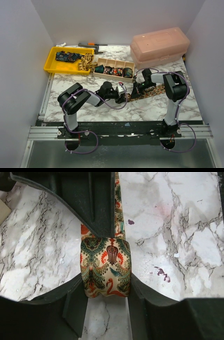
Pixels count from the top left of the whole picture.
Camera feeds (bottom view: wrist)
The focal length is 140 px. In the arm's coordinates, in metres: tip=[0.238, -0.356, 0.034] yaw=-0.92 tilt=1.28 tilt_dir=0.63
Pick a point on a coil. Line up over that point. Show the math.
Coil: at (105, 266)
Spot straight below the gripper: (107, 274)
Offset right in the image ≈ -0.002 m
Offset up in the image ≈ -0.004 m
Image right, in the arm's axes = (cos(yaw), sin(yaw)) = (cos(-0.92), sin(-0.92)) = (0.606, -0.796)
Image up, in the arm's axes = (-sin(yaw), cos(yaw)) = (0.796, 0.606)
Move = offset right * image right + offset up * image up = -0.002 * (0.606, -0.796) + (-0.004) * (0.796, 0.606) = (-0.004, -0.001) m
New position = tip + move = (0.238, -0.356) + (-0.004, -0.001) = (0.234, -0.357) m
Distance to move = sqrt((-0.004)^2 + (-0.001)^2) = 0.004 m
Lined up already (within 0.02 m)? 0.004 < 0.02, so yes
